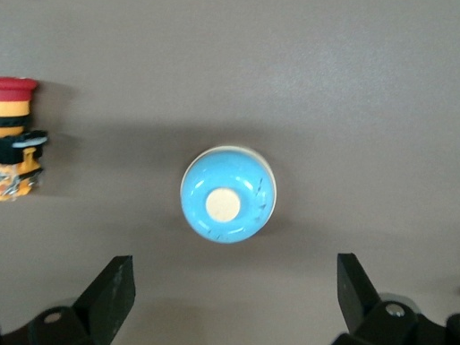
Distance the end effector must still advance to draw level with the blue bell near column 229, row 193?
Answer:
Approximately 3.9 centimeters.
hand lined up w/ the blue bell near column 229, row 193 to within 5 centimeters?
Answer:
Yes.
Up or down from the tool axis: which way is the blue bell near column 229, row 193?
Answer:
Up.
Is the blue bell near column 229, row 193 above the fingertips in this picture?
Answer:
Yes.
